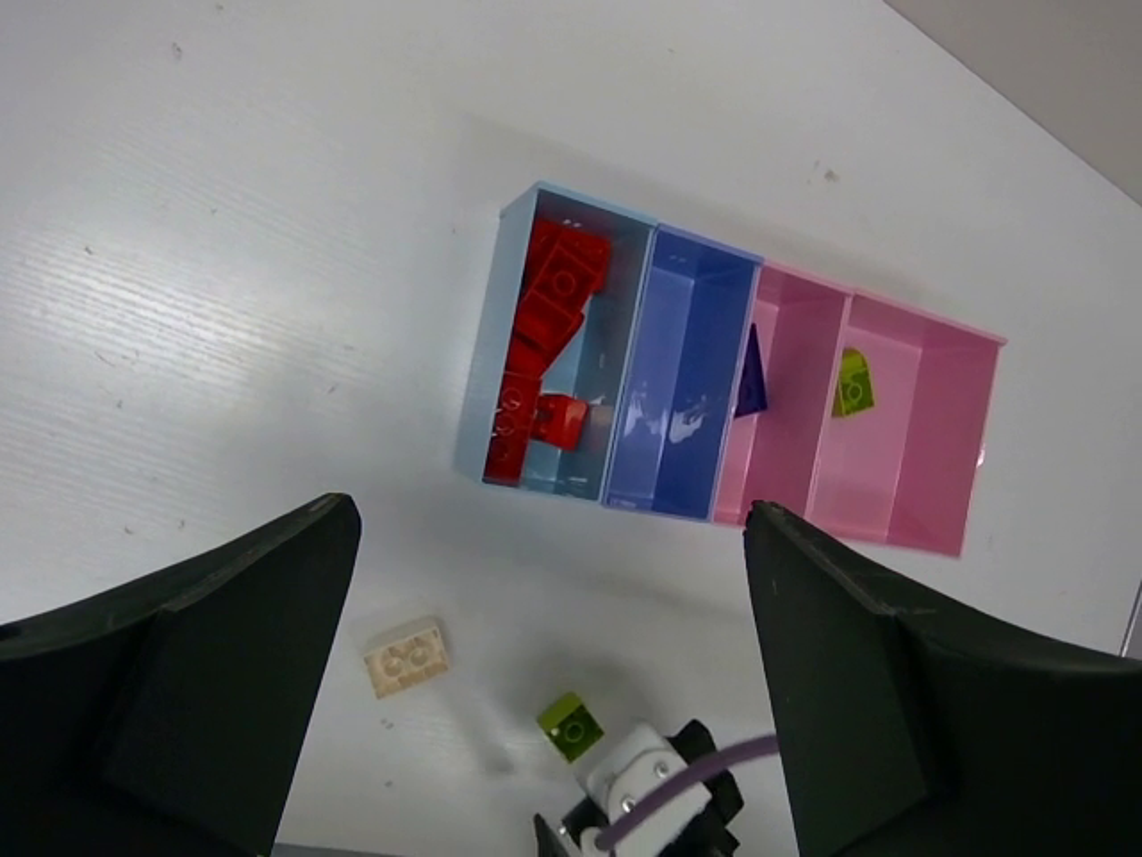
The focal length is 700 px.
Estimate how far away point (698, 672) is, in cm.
52.3
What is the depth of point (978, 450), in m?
0.513
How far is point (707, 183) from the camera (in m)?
0.492
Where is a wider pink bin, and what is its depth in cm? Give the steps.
Location: (882, 474)
Endpoints: (768, 397), (981, 440)
Apparent size = sqrt((981 - 768)**2 + (440 - 397)**2) = 217 px
Physical size ~ 16.7 cm
Depth = focal length * physical size / apparent size = 700 * 16.7 / 217 = 53.9 cm
